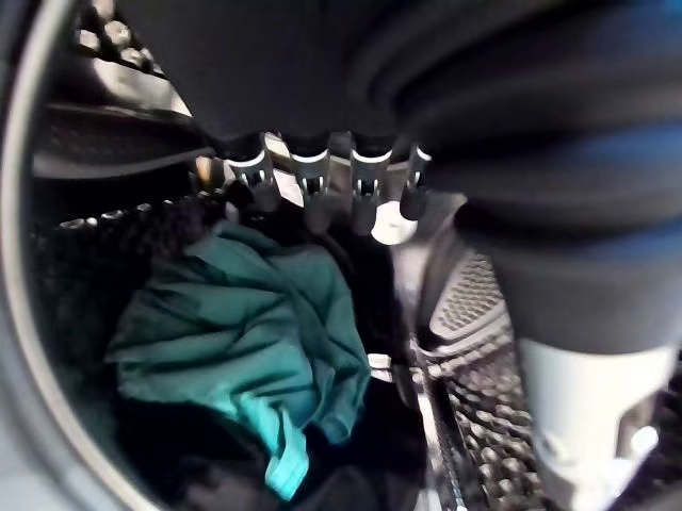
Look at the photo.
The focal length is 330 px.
(1) Is the surface at (408, 134) more remote from the camera than the surface at (92, 77)?
Solution: No
(2) How far does the camera sit from the surface at (549, 483), in cm? Answer in a sentence.
Solution: It's about 8.9 cm away.
(3) Tell me how far into the scene the surface at (555, 397) sits, measured from the camera. [cm] Answer in a sentence.
Solution: The camera is 7.2 cm from the surface at (555, 397).
(4) Camera-to-surface at (188, 94) range, in cm? Tell me briefly.
Solution: Maybe 6.1 cm.
(5) How far away does the surface at (599, 455) sit from the point where this was shot, in cm? Answer in a sentence.
Solution: I'd estimate 7.1 cm.
